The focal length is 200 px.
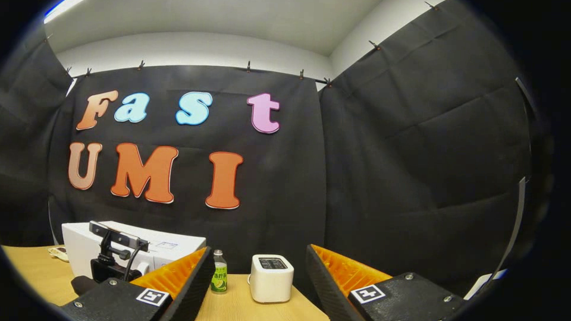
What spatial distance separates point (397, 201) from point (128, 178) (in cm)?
121.2

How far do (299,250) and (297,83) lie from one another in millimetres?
1161

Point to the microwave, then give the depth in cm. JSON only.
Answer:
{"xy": [161, 245], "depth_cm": 38.1}

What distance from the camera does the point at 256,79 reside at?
43.38 inches

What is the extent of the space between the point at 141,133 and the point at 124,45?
1.968 meters

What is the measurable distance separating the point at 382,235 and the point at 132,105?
4.660 ft

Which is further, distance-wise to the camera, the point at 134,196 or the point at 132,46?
the point at 132,46

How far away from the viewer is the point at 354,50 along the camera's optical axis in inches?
65.09

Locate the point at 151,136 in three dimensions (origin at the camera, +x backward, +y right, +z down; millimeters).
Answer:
(-776, -672, -146)

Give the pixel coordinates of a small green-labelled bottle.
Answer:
(219, 272)

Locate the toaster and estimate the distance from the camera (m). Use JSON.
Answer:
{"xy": [270, 277], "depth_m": 0.462}

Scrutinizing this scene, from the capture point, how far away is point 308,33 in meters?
1.846

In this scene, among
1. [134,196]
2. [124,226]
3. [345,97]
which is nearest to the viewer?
[124,226]

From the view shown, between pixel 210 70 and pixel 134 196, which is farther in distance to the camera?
pixel 210 70

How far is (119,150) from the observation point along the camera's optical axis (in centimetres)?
68.1

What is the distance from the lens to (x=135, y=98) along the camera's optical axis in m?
0.755

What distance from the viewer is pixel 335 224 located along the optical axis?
88.0cm

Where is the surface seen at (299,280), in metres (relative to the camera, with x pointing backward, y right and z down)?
(-0.778, 0.099, 0.693)

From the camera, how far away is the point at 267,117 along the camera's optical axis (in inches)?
40.51

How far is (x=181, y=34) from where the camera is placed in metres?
1.566
